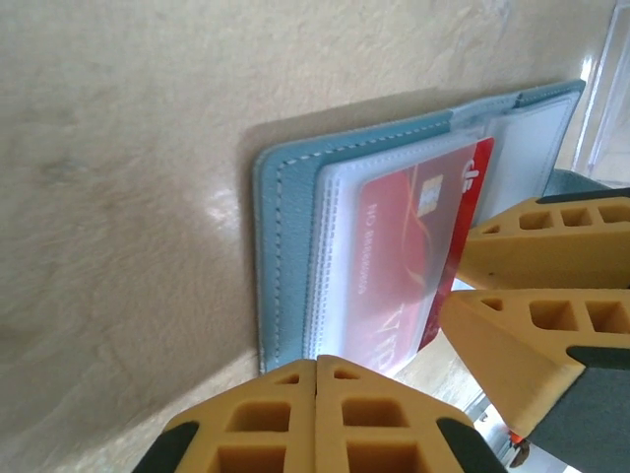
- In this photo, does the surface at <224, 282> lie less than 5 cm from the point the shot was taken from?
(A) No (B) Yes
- A
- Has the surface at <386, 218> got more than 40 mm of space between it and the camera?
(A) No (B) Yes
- B
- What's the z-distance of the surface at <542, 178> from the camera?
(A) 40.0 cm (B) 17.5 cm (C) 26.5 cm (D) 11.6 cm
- B
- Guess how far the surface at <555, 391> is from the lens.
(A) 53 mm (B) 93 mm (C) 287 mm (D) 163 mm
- B
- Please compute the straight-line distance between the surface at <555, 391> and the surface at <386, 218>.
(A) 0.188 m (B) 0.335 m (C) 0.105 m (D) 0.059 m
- D
